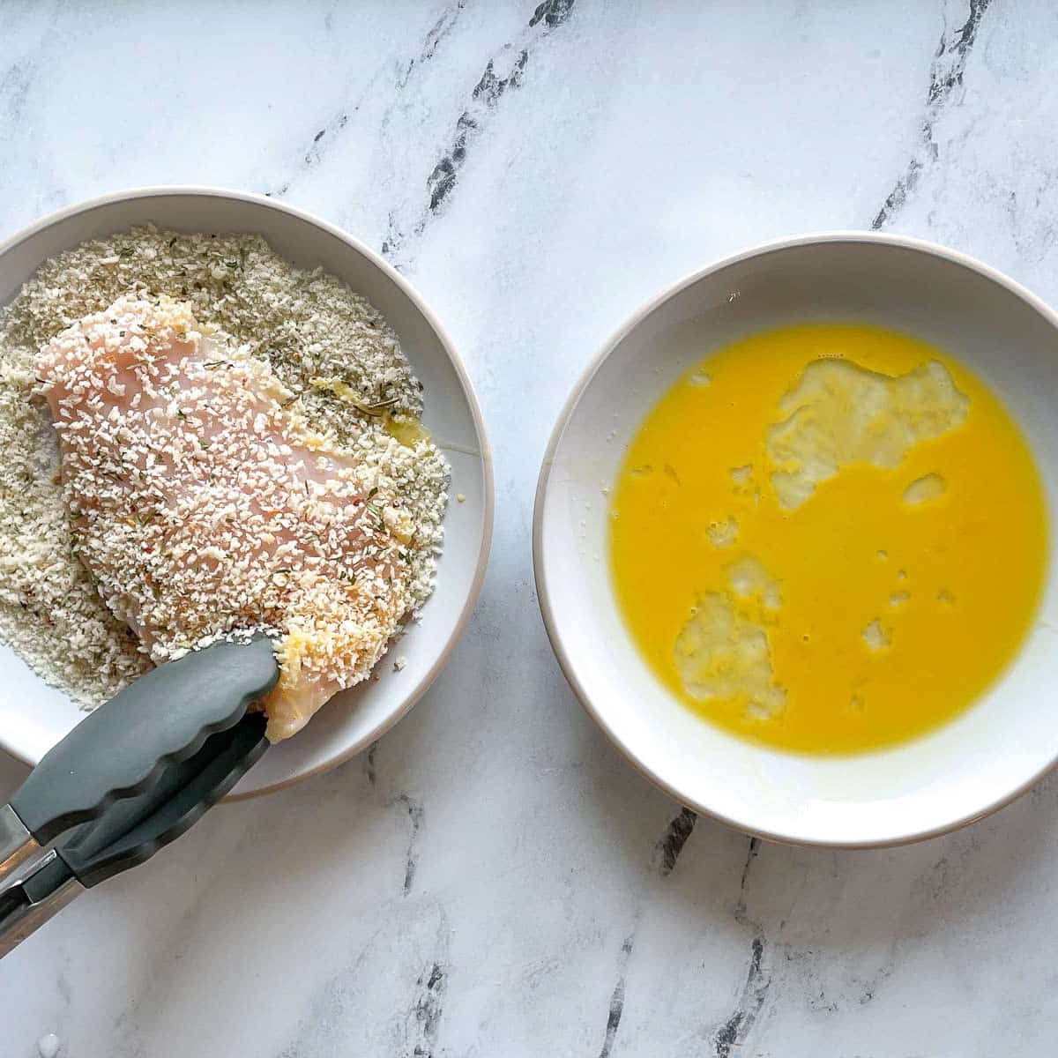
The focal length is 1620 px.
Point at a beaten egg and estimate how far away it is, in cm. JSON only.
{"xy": [829, 536], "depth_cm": 56.4}
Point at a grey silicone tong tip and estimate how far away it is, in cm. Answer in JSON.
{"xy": [144, 735], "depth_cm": 48.0}
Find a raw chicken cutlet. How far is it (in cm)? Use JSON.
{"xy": [223, 502], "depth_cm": 52.0}
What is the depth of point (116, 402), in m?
0.519
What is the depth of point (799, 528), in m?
0.564
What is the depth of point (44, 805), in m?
0.470
